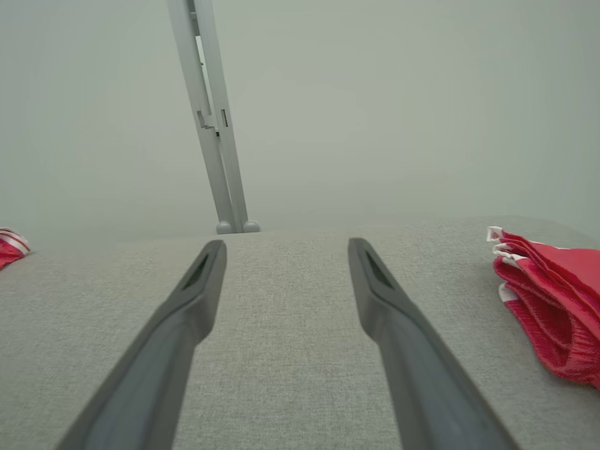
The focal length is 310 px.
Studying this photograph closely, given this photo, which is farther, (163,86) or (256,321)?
(163,86)

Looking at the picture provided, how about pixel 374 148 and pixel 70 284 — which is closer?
pixel 70 284

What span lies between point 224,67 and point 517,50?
0.553 metres

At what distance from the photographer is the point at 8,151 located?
0.658 meters

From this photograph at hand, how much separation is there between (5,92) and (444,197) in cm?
100.0

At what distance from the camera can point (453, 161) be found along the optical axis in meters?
0.684

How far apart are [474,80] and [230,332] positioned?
64.5 cm

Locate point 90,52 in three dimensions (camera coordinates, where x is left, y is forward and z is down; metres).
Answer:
(0.421, 0.574, -0.348)

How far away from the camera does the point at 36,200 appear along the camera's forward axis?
719 millimetres

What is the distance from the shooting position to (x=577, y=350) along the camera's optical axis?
200mm

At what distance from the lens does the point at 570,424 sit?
0.193 meters

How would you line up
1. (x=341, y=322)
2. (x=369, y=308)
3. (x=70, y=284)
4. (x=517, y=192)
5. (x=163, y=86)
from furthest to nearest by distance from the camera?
(x=517, y=192)
(x=163, y=86)
(x=70, y=284)
(x=341, y=322)
(x=369, y=308)

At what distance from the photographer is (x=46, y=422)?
0.199 metres

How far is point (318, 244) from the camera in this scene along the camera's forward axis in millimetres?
393

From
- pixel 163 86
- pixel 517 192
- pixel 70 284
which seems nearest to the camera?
pixel 70 284

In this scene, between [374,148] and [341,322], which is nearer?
[341,322]

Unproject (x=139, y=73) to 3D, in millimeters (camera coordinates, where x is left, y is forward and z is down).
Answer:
(328, 597, -310)

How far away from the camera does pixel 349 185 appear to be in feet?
2.318

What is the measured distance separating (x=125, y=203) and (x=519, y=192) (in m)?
0.923

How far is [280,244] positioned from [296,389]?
204 mm

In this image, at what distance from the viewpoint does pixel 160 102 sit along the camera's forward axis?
624 millimetres

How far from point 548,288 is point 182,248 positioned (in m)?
0.378

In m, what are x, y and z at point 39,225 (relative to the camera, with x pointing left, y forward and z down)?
(0.690, 0.753, 0.003)
